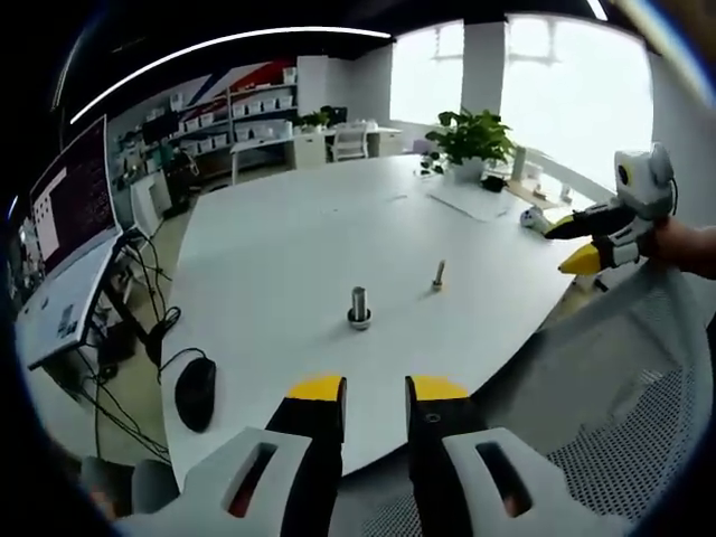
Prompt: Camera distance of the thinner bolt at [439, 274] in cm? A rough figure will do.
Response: Around 41 centimeters

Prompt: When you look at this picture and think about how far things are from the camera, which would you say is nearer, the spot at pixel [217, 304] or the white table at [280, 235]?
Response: The spot at pixel [217, 304]

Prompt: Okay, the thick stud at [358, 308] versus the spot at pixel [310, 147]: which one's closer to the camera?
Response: The thick stud at [358, 308]

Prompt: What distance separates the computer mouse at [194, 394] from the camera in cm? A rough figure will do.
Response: Around 22 centimeters

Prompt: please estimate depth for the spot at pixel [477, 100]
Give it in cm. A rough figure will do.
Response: Around 228 centimeters

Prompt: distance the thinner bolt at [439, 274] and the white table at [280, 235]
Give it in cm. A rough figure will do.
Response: Around 40 centimeters

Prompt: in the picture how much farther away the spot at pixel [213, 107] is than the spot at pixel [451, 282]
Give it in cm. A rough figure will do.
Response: Around 292 centimeters

